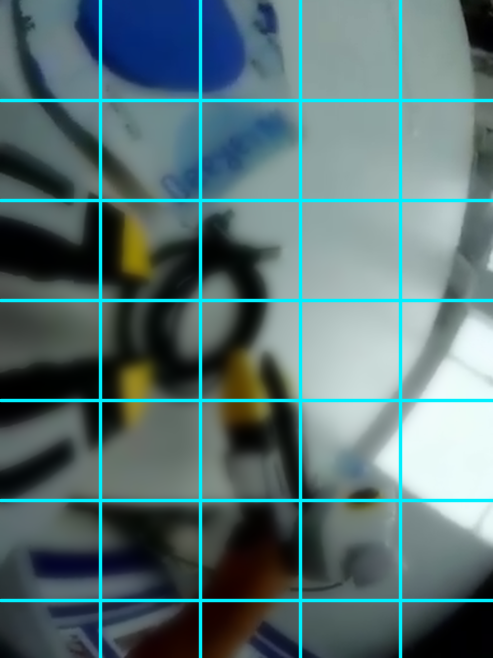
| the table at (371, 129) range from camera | 7.4 in |
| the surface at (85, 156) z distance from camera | 3.4 in |
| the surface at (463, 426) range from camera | 61.7 in |
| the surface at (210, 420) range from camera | 10.3 in |
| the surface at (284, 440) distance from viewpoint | 7.8 in |
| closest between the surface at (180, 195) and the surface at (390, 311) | the surface at (180, 195) |
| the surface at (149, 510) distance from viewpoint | 53.5 in |
